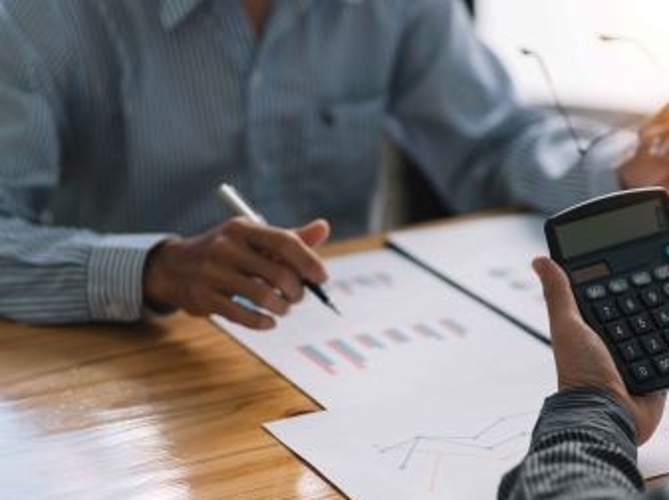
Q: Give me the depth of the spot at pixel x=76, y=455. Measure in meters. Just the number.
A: 1.49
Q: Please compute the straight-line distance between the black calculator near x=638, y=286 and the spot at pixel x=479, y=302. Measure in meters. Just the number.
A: 0.25
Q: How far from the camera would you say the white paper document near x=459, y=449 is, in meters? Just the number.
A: 1.49
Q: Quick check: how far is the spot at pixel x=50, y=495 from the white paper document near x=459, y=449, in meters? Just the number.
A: 0.27
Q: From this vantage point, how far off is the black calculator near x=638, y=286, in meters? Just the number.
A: 1.52
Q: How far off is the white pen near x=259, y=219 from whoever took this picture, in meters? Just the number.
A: 1.72
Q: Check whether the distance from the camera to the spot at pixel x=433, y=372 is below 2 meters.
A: yep
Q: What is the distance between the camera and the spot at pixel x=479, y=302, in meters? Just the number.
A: 1.75
